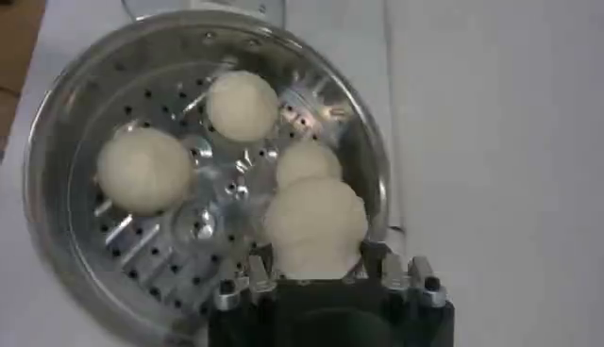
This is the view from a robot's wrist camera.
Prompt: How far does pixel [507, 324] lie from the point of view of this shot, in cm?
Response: 38.2 centimeters

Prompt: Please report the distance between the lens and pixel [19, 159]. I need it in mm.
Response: 379 millimeters

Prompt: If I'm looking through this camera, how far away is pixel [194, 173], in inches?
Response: 12.1 inches

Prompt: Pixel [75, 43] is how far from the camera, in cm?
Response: 44.0 centimeters

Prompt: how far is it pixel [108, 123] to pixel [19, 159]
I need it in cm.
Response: 19.7 centimeters

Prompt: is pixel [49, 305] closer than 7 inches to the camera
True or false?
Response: false

